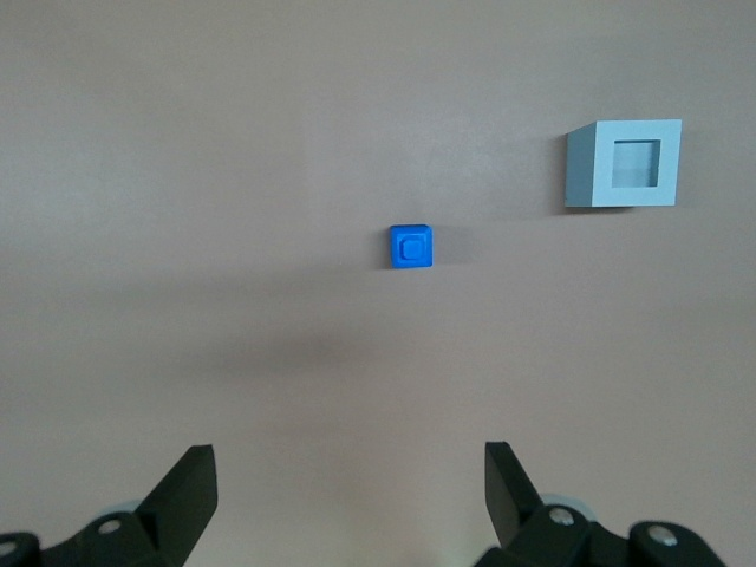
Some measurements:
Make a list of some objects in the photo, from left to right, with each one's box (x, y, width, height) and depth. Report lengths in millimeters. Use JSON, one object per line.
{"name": "small blue block", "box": [390, 224, 42, 44], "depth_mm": 517}
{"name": "light blue hollow cube", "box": [565, 119, 117, 88], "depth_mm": 487}

